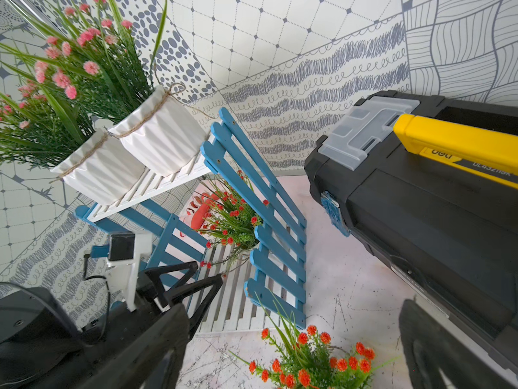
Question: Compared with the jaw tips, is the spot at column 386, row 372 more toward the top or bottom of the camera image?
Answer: bottom

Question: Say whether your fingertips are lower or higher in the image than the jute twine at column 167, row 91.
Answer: lower

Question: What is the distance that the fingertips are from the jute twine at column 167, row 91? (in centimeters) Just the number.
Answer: 30

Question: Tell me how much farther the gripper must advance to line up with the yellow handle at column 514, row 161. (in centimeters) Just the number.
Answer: 8

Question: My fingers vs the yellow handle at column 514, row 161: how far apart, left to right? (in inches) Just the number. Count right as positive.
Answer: 6

